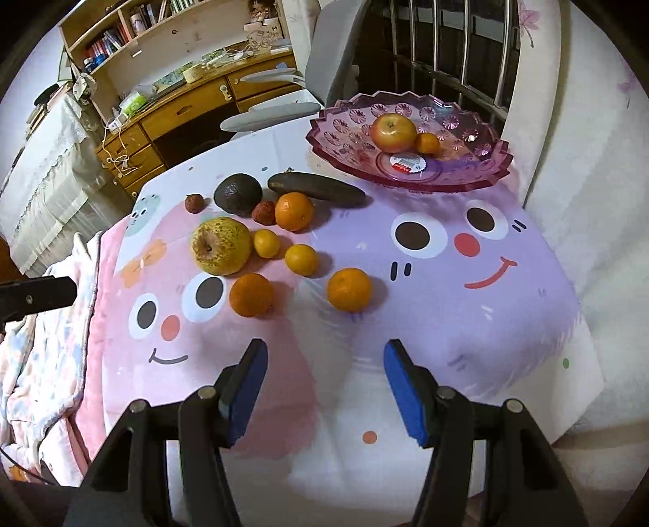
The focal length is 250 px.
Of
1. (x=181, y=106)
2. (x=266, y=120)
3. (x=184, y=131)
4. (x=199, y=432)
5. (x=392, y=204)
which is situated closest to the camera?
(x=199, y=432)

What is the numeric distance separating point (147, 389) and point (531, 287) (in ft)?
1.55

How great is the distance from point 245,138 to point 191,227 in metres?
0.24

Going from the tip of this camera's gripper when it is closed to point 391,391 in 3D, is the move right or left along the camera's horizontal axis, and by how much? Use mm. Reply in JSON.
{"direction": "right", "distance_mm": 57}

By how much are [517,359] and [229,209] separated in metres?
0.38

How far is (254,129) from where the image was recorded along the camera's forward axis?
0.47m

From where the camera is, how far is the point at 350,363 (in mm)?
215

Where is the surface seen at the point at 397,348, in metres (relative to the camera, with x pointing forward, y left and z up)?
(0.108, -0.033, -0.032)

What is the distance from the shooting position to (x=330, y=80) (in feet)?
1.68

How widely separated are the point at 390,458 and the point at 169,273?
34.8 centimetres

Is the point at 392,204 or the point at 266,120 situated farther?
the point at 266,120

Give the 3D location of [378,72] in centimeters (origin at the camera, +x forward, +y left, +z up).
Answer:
(66.8, -19.5, 76.3)

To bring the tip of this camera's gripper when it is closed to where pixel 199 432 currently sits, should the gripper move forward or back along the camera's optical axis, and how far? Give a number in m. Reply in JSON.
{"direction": "back", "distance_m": 0.073}

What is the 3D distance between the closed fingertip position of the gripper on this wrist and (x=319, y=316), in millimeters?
112

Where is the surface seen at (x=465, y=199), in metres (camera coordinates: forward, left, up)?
(0.284, -0.187, 0.107)

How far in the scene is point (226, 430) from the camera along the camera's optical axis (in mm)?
63

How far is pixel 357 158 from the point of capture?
1.067 ft

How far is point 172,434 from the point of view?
0.203 feet

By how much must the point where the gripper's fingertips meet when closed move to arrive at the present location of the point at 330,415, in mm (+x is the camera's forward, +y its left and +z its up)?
(66, -4, -84)

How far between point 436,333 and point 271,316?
164mm

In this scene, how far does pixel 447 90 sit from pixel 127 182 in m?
1.57

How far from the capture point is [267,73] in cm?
73.9

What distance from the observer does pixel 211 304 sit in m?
0.27

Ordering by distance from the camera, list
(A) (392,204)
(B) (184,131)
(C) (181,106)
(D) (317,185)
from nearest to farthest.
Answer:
(D) (317,185) → (A) (392,204) → (C) (181,106) → (B) (184,131)

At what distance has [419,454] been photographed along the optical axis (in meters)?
0.17

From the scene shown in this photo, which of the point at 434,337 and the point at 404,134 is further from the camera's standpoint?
the point at 404,134
